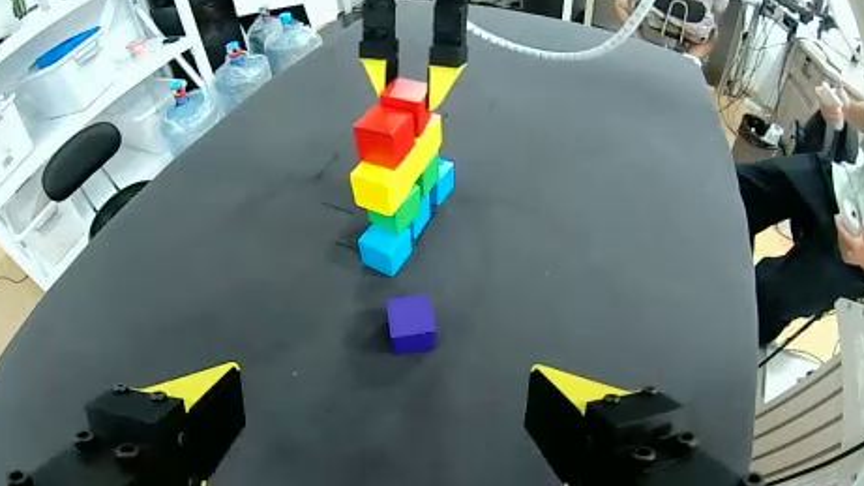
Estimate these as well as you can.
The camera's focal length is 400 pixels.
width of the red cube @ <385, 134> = 3.9 centimeters
